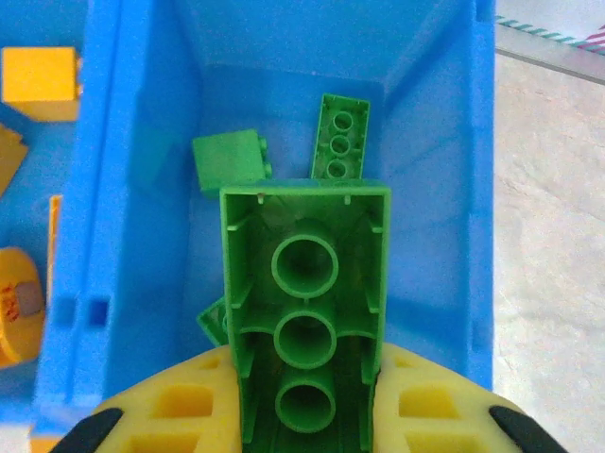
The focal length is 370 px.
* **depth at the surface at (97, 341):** 5.0 inches
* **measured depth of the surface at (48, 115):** 9.0 inches
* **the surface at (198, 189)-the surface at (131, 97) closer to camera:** The surface at (131, 97)
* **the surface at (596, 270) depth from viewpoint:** 10.7 inches
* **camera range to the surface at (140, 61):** 5.5 inches
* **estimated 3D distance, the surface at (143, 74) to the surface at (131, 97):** 0.4 inches
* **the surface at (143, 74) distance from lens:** 5.5 inches
